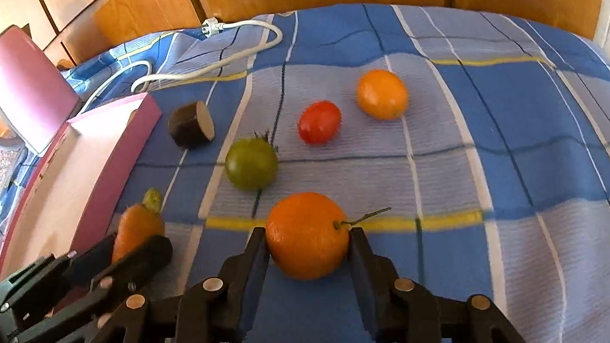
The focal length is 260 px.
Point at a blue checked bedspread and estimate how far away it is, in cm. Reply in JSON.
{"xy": [506, 165], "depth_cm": 13.4}
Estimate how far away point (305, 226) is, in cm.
9.9
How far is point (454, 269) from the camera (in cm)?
10.7
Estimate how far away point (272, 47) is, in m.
0.268
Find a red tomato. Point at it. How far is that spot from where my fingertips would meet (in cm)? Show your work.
Where the fingertips would meet: pixel (308, 236), depth: about 12.9 cm
Red tomato: pixel (320, 122), depth: about 16.5 cm
Ahead = object depth - fingertip depth = 16.5 - 12.9 = 3.6 cm
Right of the fingertips: about 0.8 cm
Down from the fingertips: about -6.2 cm
Total distance = sqrt(ahead^2 + right^2 + down^2) = sqrt(3.6^2 + 0.8^2 + (-6.2)^2) = 7.2 cm
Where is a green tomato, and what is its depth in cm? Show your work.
Position in the image: (251, 163)
Edges: (242, 138), (262, 190)
Size in the image = sqrt((262 - 242)^2 + (190 - 138)^2) = 56 px
Real size: about 3.3 cm
Depth = focal length * real size / size in the image = 260 * 3.3 / 56 = 15.3 cm
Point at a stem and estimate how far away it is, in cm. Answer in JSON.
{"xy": [339, 225], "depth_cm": 10.4}
